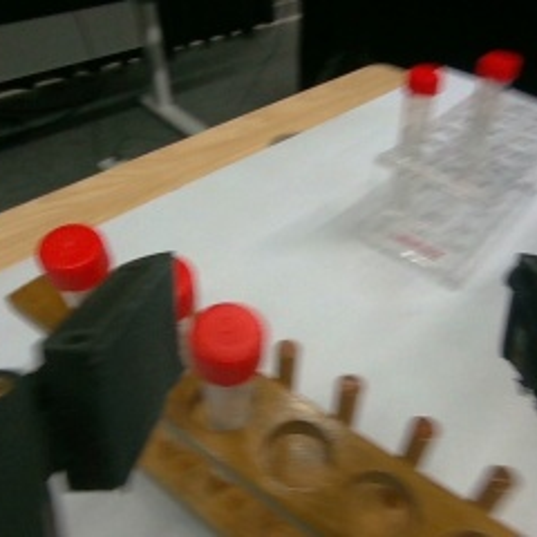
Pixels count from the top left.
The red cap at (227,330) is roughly 18 mm across.
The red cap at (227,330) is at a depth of 130 mm.
